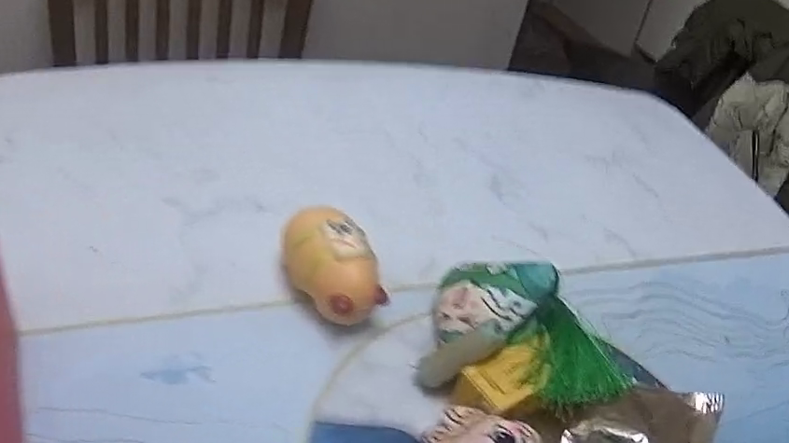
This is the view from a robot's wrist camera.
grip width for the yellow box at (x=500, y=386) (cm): 3.9
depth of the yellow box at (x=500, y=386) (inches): 13.4
